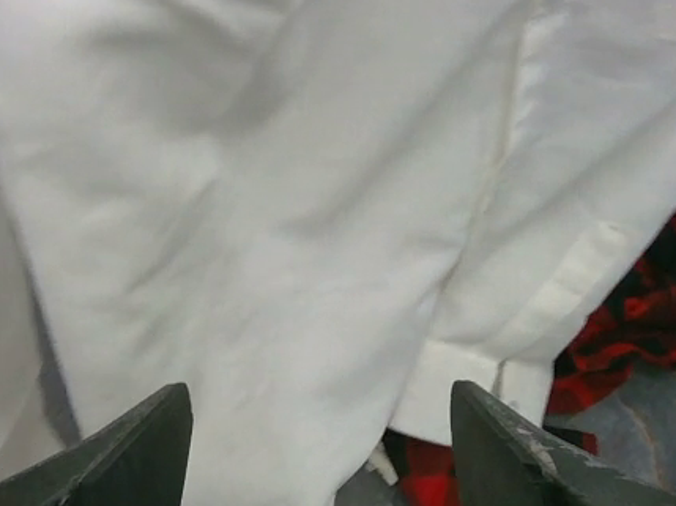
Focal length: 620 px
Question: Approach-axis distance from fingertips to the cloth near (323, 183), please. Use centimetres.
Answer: About 10.4 cm.

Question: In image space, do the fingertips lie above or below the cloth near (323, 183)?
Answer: Below.

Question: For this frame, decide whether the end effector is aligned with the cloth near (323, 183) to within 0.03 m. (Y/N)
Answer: Y

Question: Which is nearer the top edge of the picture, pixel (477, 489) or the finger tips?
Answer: The finger tips.

